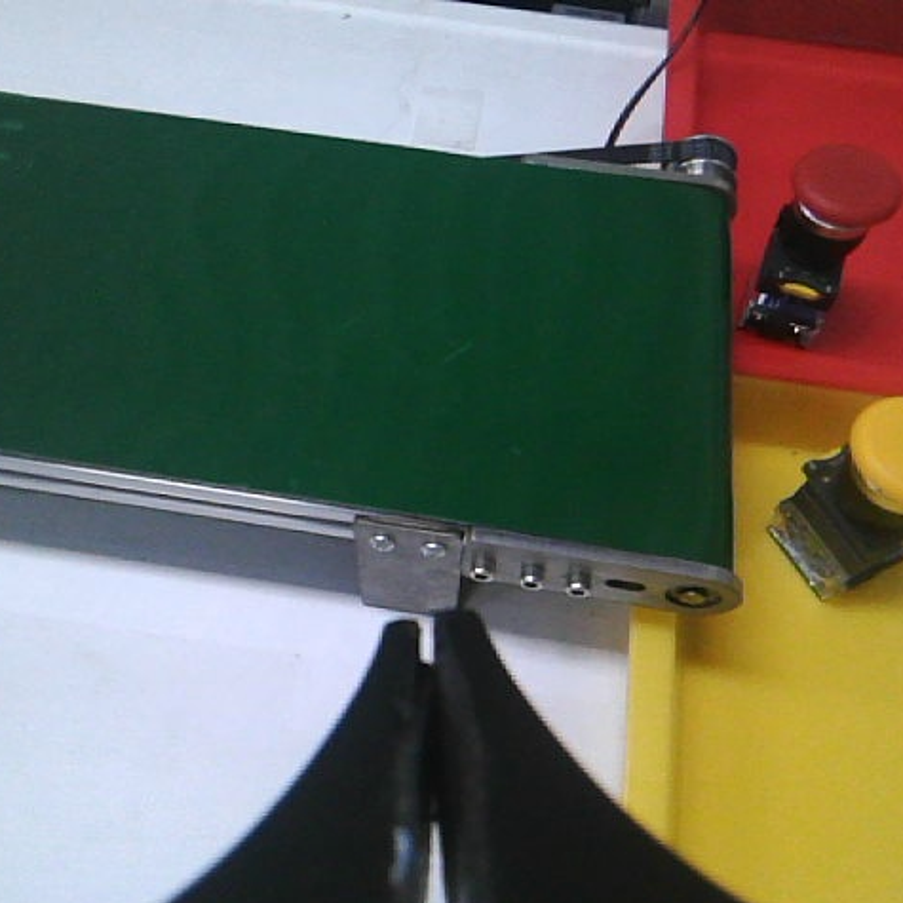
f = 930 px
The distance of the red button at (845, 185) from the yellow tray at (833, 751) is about 194 mm.
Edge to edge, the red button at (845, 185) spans 37 mm.
